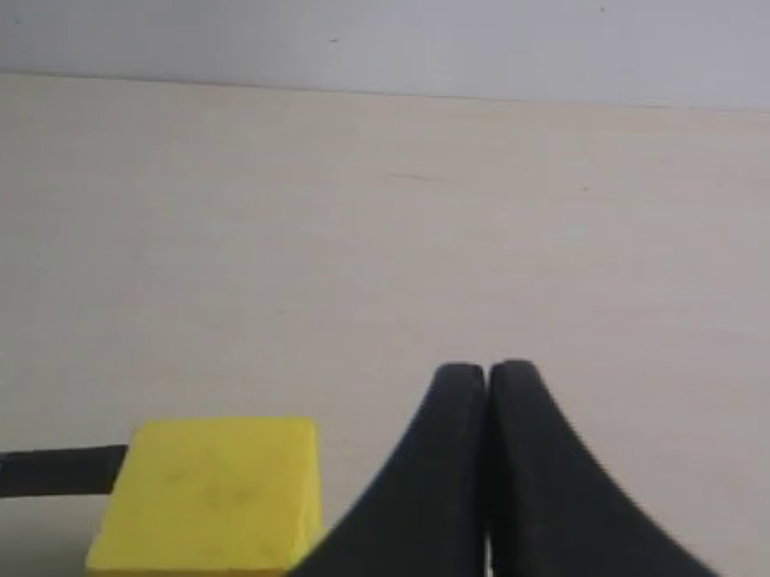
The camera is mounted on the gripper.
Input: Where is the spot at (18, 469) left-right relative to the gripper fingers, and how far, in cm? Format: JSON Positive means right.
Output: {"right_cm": -13.3}
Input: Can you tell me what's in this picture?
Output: A yellow block sits beside a black strip on a pale, wood-like surface, with dark gripper fingers reaching in from the bottom edge.
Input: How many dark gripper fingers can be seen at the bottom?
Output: Two fingers
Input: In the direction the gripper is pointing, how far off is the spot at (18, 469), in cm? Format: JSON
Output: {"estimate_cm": 10.7}
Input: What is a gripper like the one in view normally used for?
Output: It is used for grasping and picking up objects.
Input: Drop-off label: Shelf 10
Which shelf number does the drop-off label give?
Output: The label gives shelf 10.
